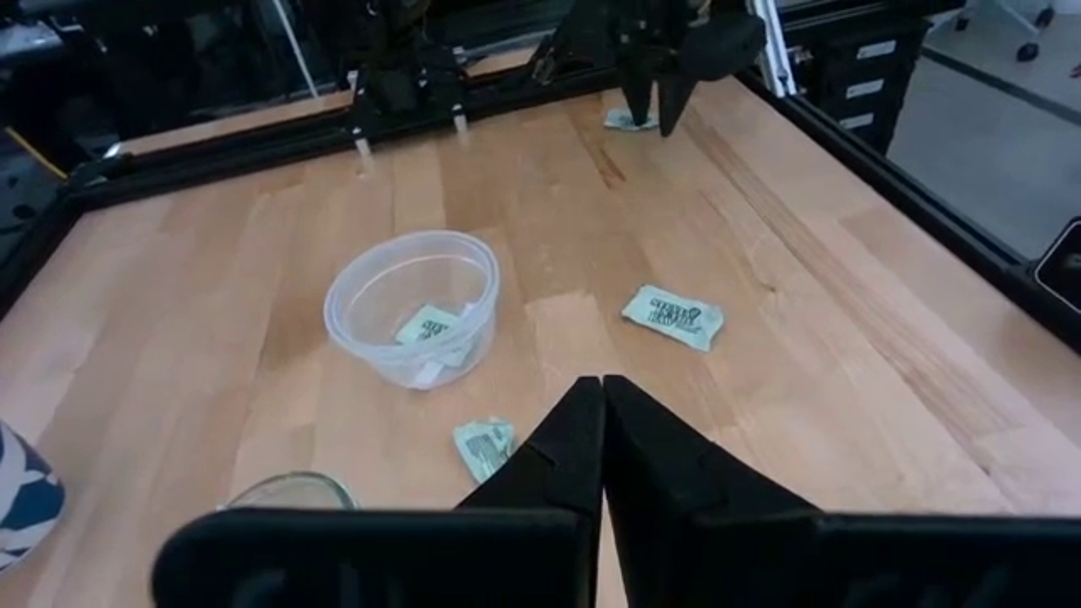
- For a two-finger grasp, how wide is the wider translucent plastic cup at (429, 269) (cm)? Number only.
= 10.0
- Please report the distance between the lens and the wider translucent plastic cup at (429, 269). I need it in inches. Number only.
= 14.4
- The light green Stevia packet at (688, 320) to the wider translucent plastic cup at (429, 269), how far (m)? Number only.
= 0.172
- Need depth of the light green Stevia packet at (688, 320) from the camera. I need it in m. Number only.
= 0.341
